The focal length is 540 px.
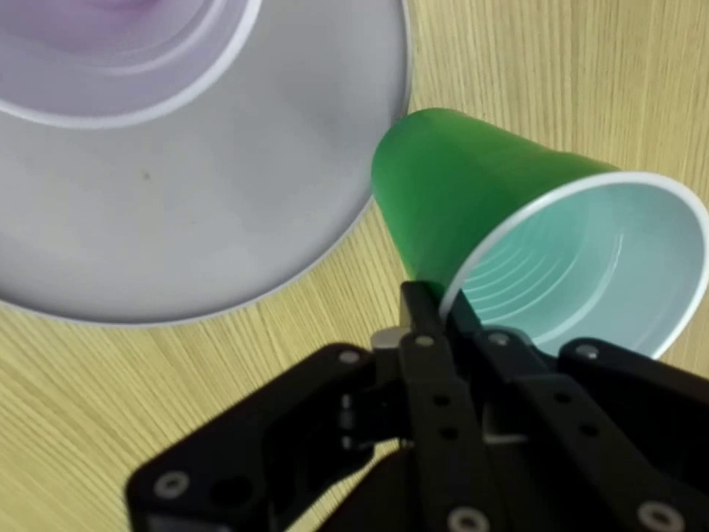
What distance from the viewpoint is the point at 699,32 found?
32.1 centimetres

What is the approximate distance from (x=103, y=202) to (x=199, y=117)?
0.223 feet

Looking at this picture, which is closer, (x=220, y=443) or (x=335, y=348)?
(x=220, y=443)

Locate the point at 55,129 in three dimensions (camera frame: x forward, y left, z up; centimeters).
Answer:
(24.8, 14.1, 6.4)

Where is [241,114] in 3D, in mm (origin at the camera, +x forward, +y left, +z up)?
(269, 57, 76)

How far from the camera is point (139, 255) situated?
0.30 metres

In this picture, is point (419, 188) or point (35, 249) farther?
point (35, 249)

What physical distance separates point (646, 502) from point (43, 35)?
0.19 meters

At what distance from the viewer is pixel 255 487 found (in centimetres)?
8.3

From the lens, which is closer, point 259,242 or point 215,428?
point 215,428

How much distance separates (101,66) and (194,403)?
0.898 ft

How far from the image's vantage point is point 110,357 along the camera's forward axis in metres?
0.34

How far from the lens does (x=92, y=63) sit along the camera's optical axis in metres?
0.16

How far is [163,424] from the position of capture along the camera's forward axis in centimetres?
38.4

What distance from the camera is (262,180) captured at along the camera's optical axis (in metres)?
0.29

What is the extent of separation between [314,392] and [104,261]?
0.23m

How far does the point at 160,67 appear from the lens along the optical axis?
0.515ft

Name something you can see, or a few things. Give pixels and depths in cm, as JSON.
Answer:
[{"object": "grey plate", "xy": [166, 221], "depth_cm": 28.9}]
